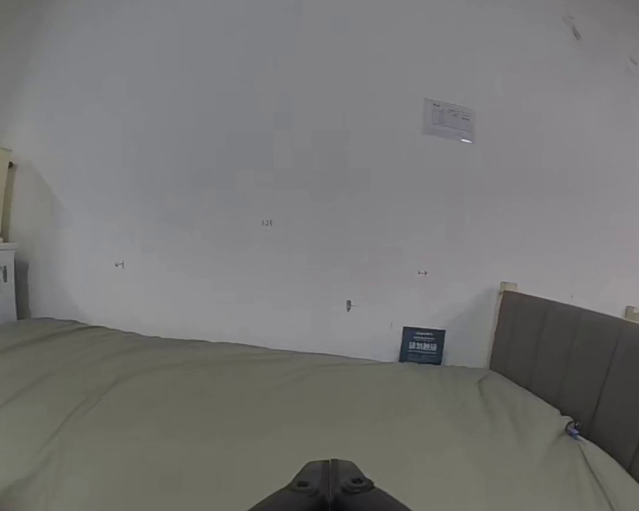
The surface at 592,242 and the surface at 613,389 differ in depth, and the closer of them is the surface at 613,389.
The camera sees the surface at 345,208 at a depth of 129 centimeters.
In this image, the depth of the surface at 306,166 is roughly 130 centimeters.
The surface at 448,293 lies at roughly 127 centimeters from the camera.
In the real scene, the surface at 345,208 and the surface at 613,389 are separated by 105 centimeters, point to point.
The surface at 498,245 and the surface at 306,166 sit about 83 centimeters from each other.
